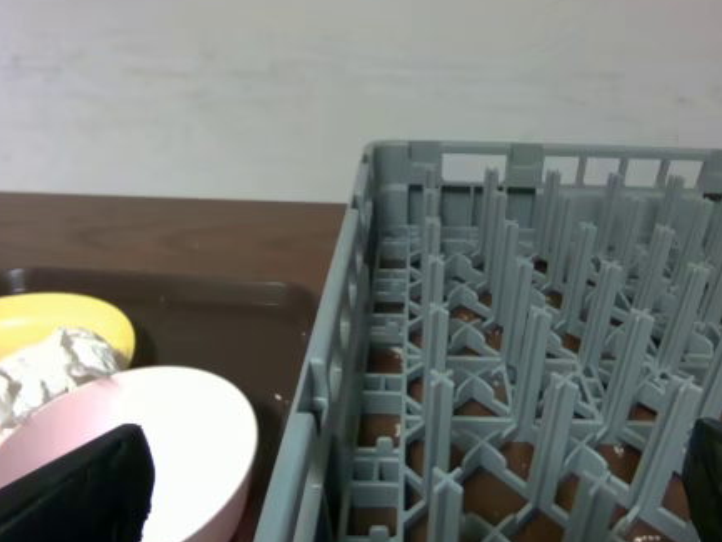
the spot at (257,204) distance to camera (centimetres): 61.8
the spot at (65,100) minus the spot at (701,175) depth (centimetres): 10.9
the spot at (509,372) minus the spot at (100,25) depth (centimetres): -20.7
